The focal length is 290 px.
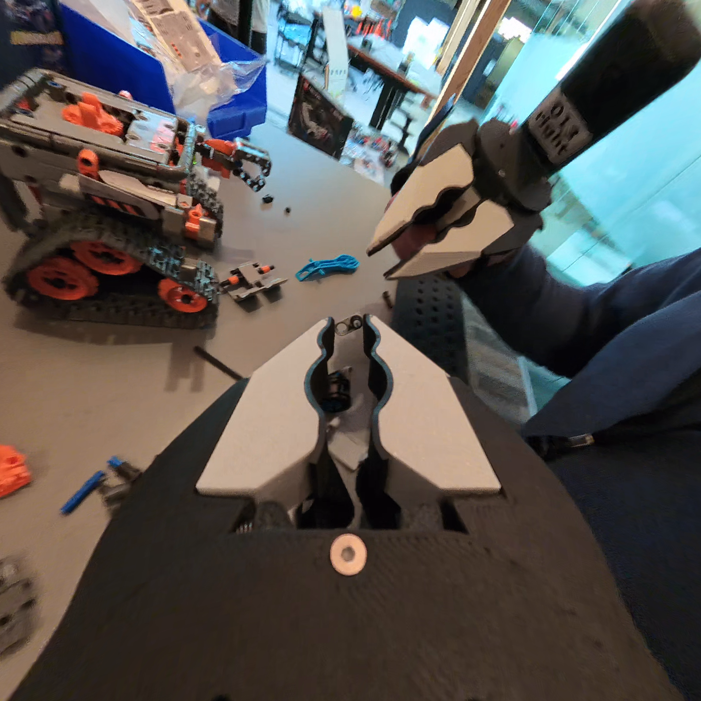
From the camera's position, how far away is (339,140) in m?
1.484

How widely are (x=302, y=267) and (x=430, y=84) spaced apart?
9.604ft

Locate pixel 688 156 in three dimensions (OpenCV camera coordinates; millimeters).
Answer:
(2290, -1313, 1993)

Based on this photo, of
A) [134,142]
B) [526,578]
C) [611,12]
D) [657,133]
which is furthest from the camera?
[611,12]

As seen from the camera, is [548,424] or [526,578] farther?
[548,424]

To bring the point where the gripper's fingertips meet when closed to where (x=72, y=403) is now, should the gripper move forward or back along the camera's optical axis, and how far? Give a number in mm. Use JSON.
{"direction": "forward", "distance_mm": 41}

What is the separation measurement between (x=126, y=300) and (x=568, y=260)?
403.2cm

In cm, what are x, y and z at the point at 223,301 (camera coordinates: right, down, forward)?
(-12.2, -4.7, 28.5)

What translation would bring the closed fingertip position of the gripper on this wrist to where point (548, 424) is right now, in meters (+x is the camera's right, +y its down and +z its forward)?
(0.182, 0.083, 0.119)

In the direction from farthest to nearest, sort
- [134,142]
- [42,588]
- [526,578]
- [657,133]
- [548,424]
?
[657,133] > [548,424] > [134,142] > [42,588] > [526,578]

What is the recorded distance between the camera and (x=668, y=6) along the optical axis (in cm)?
13.2

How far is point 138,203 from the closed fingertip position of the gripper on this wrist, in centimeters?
15.1

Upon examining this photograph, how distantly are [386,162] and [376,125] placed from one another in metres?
0.843

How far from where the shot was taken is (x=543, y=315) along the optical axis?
33.2 cm

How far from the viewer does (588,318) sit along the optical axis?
1.102 ft

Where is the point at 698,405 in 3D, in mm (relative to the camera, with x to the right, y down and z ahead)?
(229, 36, 193)

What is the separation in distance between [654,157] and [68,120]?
340.6cm

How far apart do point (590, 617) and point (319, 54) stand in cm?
622.8

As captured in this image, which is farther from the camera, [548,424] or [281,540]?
[548,424]

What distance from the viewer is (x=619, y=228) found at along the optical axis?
2424 millimetres

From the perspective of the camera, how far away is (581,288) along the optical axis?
1.146 ft

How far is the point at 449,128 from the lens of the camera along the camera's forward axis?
19.2 centimetres

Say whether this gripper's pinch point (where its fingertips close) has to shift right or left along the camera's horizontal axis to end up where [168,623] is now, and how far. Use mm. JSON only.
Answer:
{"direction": "left", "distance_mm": 26}

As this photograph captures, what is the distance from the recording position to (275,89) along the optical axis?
335.4 centimetres

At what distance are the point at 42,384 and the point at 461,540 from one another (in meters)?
0.262

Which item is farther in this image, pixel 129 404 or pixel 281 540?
pixel 129 404

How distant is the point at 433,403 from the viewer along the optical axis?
8.4cm
